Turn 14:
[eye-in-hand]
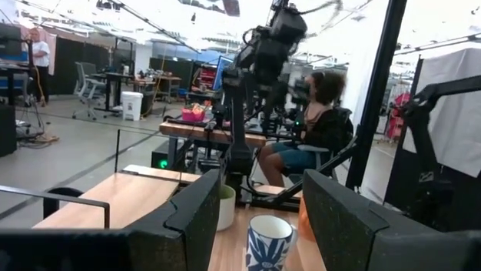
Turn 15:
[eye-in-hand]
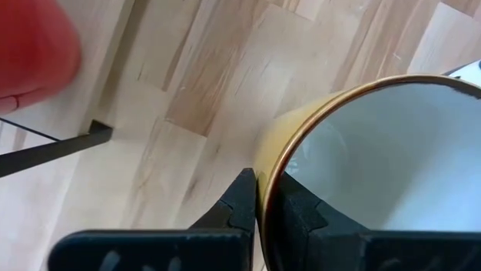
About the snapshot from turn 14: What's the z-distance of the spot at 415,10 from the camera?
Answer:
Estimated at 375 centimetres.
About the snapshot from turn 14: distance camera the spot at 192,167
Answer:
The camera is 280 centimetres from the spot at 192,167.
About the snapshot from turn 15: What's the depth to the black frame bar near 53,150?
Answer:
That's 13 centimetres.
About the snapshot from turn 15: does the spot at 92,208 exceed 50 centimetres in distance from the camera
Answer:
No.
